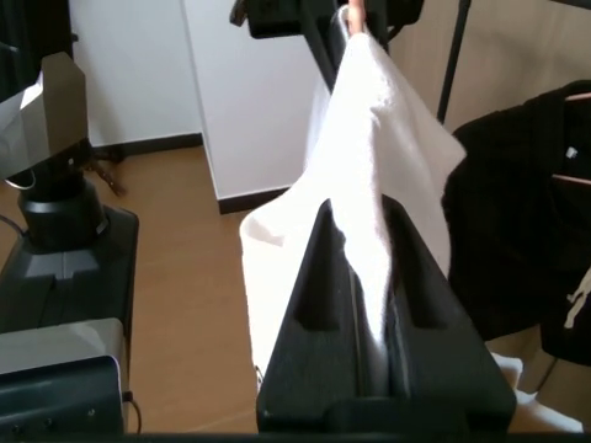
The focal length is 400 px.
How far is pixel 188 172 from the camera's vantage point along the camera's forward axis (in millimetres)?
2330

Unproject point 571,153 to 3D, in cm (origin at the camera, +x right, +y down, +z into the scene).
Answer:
(36.6, -9.1, 49.2)

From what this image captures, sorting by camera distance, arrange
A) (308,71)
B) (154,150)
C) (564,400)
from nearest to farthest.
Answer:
1. (564,400)
2. (308,71)
3. (154,150)

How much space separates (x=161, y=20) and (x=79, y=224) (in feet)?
6.234

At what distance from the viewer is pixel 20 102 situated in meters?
0.408

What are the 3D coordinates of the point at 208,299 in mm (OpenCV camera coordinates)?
(-337, 307, 1593)

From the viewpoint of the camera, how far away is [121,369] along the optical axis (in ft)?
1.379

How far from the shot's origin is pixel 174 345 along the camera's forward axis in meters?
1.435

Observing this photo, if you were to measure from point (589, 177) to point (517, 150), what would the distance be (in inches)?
3.89

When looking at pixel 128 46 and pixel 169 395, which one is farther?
pixel 128 46

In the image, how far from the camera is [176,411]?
1239mm

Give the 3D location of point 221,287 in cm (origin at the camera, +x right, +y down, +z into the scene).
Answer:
(-29.8, 26.7, 164.2)

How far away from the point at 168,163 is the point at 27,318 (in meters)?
2.070

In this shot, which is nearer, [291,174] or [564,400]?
[564,400]

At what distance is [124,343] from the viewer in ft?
1.470

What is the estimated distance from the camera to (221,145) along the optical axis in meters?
1.931

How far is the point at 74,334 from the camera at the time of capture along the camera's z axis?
0.439 metres

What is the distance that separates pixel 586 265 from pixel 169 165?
7.314 feet

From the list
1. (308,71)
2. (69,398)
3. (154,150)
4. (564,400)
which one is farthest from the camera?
(154,150)

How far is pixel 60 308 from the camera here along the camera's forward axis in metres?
0.463

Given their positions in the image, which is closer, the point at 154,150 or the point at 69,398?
the point at 69,398

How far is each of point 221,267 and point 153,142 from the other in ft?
3.614

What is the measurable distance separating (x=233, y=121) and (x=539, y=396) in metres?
1.657
